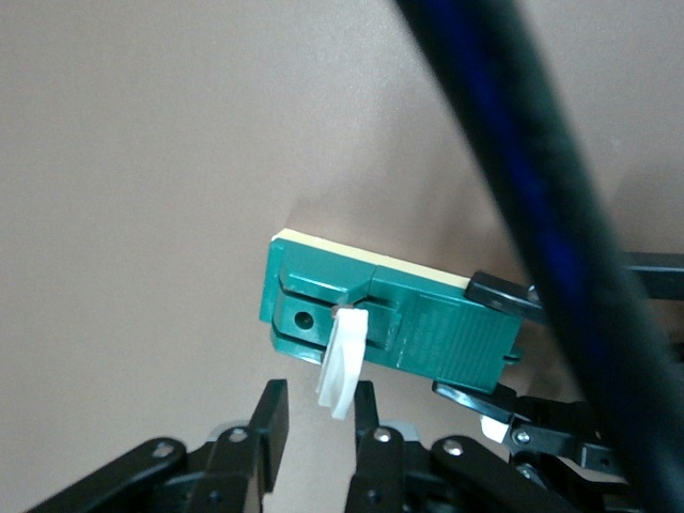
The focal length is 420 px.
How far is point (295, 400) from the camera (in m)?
0.250
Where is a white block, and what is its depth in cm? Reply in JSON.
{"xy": [342, 364], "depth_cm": 14.2}
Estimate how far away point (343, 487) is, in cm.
26.5
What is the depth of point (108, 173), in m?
0.228
